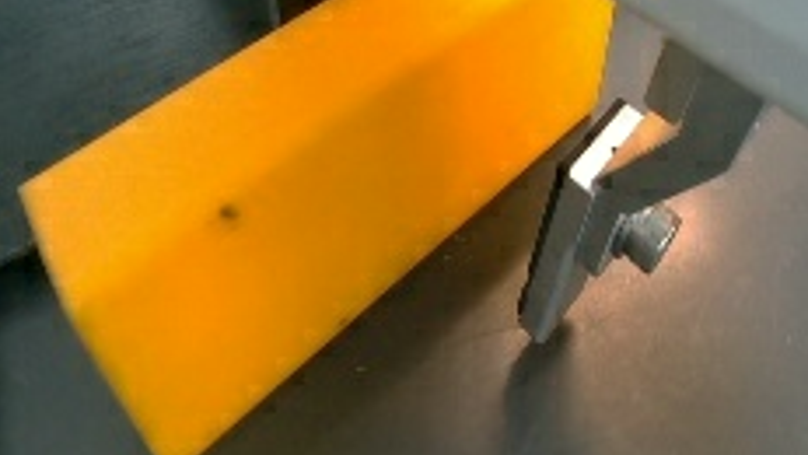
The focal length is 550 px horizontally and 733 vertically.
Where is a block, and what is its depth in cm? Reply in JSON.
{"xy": [215, 239], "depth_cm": 10.2}
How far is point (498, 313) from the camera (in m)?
0.142
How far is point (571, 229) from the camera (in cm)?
10.4
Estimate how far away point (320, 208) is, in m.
0.116
